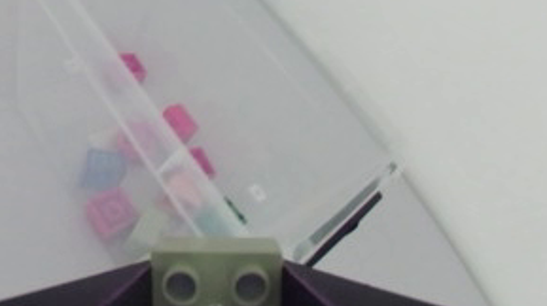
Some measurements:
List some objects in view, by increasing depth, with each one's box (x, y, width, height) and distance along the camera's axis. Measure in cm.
blue toy brick: [193, 210, 42, 26]; 18.0 cm
pink toy brick: [165, 170, 39, 42]; 18.5 cm
pink toy brick: [115, 121, 46, 41]; 19.4 cm
blue toy brick: [79, 149, 48, 42]; 27.1 cm
pink toy brick: [85, 189, 53, 51]; 29.9 cm
pink toy brick: [163, 104, 36, 38]; 40.1 cm

